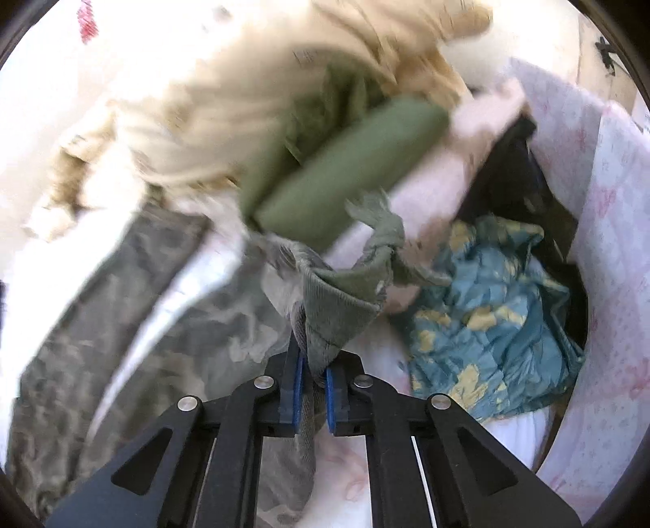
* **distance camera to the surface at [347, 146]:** 15.9 centimetres
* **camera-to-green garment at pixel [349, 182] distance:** 15.9 centimetres
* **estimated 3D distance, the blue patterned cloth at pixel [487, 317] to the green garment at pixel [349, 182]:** 13.1 centimetres
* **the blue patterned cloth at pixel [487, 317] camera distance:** 14.0 centimetres
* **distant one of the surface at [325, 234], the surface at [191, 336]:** the surface at [191, 336]
